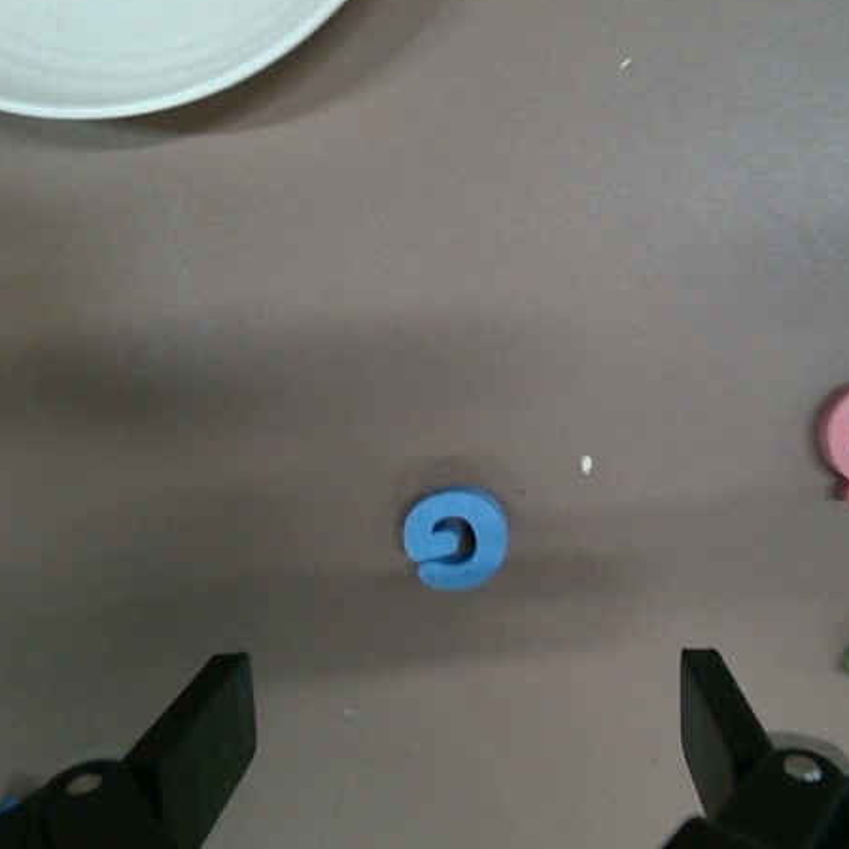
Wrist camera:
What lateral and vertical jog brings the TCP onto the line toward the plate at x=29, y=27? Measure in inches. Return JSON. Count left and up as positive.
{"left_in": 4.6, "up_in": 6.1}

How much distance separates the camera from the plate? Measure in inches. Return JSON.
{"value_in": 7.6}

